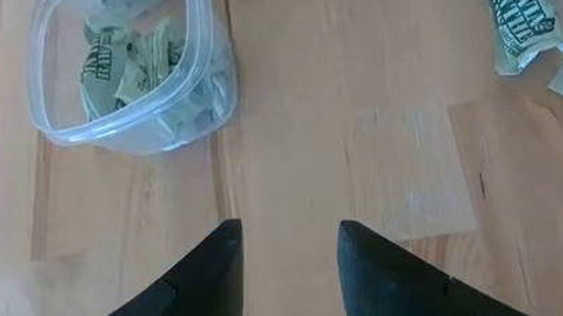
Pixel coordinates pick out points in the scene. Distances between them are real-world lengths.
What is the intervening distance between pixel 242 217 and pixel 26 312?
5.15 inches

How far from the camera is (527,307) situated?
0.151 meters

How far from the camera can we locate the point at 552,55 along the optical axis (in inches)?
6.68

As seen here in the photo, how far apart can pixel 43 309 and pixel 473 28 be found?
0.786ft

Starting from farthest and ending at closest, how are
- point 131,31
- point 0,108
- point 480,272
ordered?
1. point 0,108
2. point 131,31
3. point 480,272

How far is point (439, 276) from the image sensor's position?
0.077m

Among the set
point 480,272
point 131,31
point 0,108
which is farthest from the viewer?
point 0,108

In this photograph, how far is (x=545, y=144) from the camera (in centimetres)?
16.3

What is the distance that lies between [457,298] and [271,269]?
0.402 feet

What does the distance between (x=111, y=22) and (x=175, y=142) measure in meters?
0.065

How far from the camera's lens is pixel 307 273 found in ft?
0.586

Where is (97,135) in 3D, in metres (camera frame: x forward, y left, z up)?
(0.167, 0.071, 0.008)

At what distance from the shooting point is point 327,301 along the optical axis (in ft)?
0.569

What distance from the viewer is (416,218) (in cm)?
17.1

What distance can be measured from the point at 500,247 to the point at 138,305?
13.6 centimetres

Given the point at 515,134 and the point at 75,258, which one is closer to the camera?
the point at 515,134

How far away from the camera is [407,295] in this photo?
70mm

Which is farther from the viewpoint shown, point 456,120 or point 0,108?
point 0,108

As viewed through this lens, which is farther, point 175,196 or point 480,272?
point 175,196

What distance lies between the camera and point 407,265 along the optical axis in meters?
0.081

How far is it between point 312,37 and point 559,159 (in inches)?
4.32

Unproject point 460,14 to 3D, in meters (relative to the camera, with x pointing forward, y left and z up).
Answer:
(0.186, -0.072, 0.058)

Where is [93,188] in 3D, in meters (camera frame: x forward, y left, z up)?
(0.229, 0.100, -0.016)
